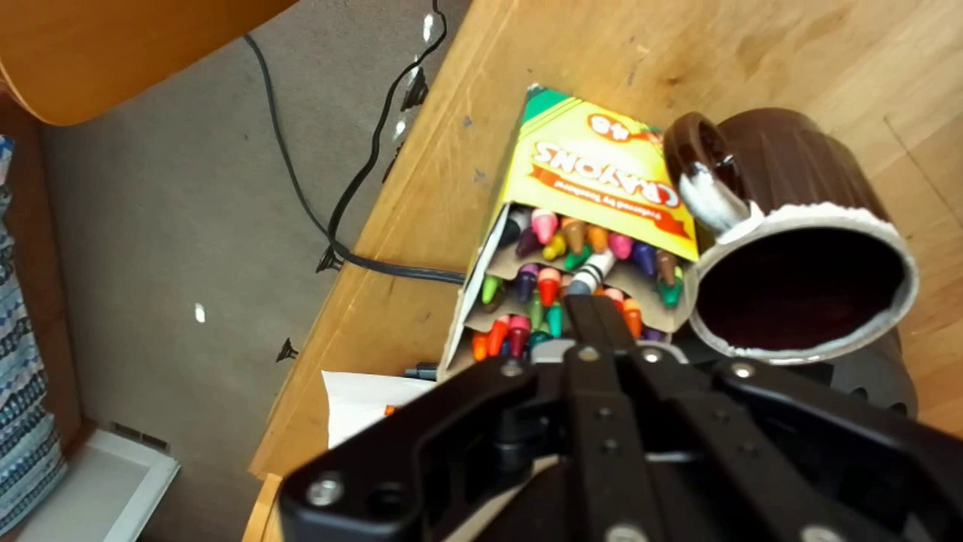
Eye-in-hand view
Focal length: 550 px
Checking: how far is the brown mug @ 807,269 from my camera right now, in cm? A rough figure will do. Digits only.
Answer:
21
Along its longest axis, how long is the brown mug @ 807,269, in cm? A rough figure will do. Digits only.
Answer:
10
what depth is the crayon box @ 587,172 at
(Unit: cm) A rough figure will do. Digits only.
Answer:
21
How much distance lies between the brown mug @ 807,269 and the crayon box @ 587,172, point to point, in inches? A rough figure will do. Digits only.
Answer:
4
